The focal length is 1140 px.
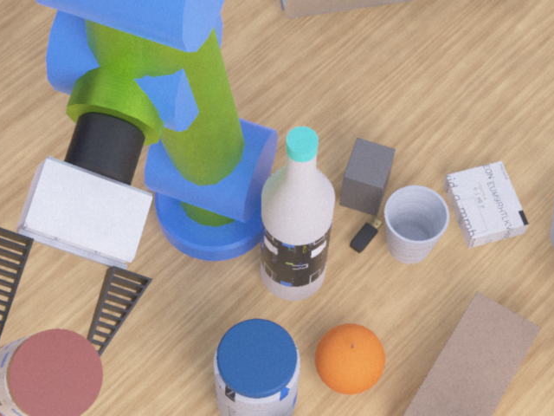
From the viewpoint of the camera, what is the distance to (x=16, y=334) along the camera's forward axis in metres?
1.301

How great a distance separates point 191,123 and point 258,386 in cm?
27.6

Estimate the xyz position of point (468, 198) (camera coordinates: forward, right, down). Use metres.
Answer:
(1.360, 0.230, -0.012)

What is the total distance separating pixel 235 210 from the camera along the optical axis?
1.236 metres

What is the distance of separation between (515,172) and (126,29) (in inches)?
28.60

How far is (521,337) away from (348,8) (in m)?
0.516

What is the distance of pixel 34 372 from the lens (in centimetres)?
80.9

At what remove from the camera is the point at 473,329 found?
1.252 meters

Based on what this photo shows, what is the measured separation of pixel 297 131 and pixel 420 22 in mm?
496

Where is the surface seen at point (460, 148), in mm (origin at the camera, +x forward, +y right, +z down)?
(1424, 230, -74)

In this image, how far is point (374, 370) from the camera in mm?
1227

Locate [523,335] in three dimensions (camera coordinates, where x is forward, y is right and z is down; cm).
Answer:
(125.0, 27.1, 14.1)

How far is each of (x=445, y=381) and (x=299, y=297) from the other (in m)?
0.201

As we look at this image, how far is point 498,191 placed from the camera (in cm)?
136.5

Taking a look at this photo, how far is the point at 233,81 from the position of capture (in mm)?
1464

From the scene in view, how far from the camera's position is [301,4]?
4.744 feet

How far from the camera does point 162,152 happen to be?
1.226 metres

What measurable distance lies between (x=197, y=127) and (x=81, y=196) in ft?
0.549
